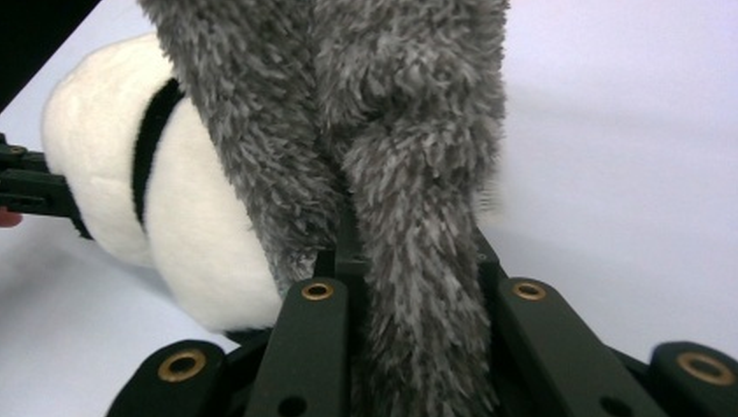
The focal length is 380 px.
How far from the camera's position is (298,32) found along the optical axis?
8.7 centimetres

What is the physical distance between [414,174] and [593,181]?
170 millimetres

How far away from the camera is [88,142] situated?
0.176 metres

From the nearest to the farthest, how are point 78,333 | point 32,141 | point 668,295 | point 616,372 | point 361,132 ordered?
point 616,372, point 361,132, point 668,295, point 78,333, point 32,141

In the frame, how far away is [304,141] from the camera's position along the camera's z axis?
9.3cm

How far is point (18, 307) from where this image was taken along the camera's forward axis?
293 millimetres

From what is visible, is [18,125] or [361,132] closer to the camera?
[361,132]

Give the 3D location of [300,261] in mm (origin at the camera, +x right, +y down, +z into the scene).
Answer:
(-19, 15, 109)

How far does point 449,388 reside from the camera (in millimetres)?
66

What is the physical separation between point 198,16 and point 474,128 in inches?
2.56

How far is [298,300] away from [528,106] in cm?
21.2

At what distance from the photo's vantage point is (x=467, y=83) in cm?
7.1

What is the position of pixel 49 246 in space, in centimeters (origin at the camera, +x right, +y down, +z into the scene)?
(-26.4, 3.1, 31.4)

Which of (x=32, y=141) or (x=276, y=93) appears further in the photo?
(x=32, y=141)

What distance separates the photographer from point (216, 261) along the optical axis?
0.142m

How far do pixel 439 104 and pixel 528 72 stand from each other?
205 millimetres

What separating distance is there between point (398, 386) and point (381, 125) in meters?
0.051

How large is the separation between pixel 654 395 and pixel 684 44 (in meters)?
0.246

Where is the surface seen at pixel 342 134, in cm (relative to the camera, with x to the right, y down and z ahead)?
(-0.6, -1.7, 8.5)

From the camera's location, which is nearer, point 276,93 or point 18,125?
point 276,93

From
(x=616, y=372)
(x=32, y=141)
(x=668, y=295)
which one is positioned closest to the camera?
(x=616, y=372)

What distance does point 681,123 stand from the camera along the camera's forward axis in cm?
20.1

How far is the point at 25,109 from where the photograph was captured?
0.417m
